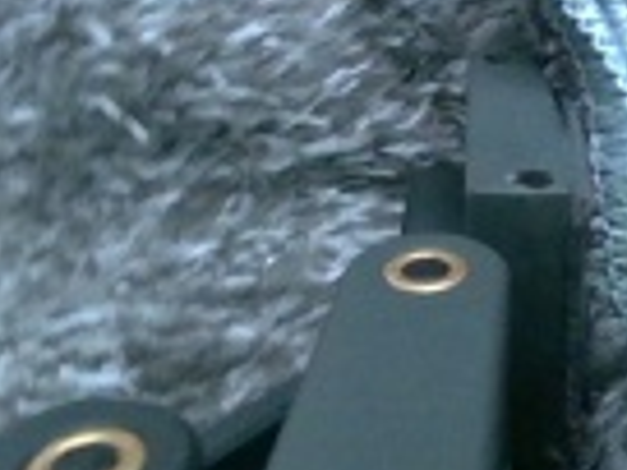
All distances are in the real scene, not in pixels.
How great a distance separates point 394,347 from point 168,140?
66 millimetres

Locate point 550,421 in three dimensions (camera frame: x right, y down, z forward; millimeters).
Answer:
(21, 17, 89)

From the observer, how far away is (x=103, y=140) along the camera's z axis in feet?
0.429

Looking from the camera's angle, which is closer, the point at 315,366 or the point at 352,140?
the point at 315,366

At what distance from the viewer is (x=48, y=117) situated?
0.132 m

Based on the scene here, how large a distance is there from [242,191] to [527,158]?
4.7 centimetres

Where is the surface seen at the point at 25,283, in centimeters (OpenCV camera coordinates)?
(-3.4, 0.5, 13.1)

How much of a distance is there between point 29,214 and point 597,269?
0.073 metres

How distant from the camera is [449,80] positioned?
118 mm

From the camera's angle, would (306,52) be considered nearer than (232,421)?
No

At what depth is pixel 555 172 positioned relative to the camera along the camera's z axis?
0.279 ft

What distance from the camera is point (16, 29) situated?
13.2 cm

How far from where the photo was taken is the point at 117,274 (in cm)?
12.7

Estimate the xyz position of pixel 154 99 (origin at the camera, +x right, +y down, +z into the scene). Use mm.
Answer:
(-19, -17, 127)

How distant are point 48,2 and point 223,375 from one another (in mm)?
52

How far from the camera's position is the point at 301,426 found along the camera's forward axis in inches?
2.51

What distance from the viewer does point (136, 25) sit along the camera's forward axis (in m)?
0.125

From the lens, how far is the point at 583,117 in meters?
0.099

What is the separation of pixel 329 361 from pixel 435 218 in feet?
0.096

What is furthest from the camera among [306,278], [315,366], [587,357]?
[306,278]

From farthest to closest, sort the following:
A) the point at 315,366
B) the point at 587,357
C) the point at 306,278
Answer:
the point at 306,278
the point at 587,357
the point at 315,366
